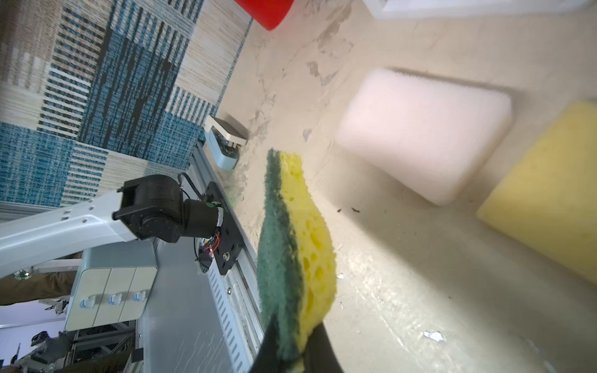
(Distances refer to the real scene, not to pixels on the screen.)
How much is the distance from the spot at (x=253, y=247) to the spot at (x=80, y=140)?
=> About 51.8 cm.
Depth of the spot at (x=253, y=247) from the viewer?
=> About 32.0 cm.
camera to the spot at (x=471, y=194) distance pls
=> About 14.8 cm.
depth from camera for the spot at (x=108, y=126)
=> About 51.6 cm.
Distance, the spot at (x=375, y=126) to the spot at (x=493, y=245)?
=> About 11.3 cm.
